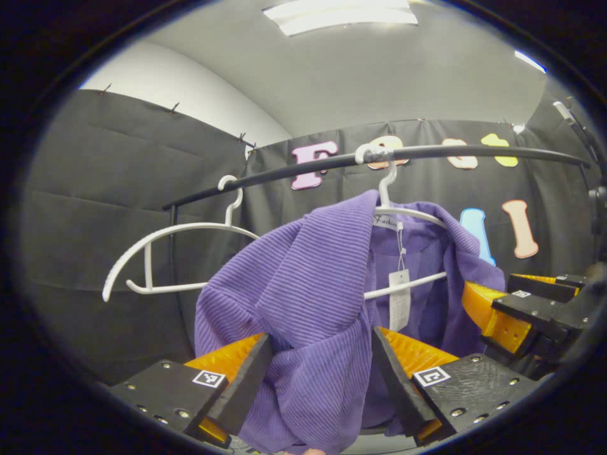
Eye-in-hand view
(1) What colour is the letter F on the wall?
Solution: The letter F is pink.
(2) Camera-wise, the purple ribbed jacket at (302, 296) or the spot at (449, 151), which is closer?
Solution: purple ribbed jacket
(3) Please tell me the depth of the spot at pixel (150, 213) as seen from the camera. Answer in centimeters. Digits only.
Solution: 76.4
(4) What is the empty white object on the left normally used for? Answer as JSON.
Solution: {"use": "hanging clothes"}
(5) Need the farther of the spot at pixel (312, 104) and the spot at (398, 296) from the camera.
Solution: spot at pixel (312, 104)
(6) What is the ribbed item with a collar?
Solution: A corduroy-style jacket
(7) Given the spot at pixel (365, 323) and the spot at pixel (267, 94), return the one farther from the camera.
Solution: spot at pixel (267, 94)
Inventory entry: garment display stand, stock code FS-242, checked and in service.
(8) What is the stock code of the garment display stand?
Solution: FS-242
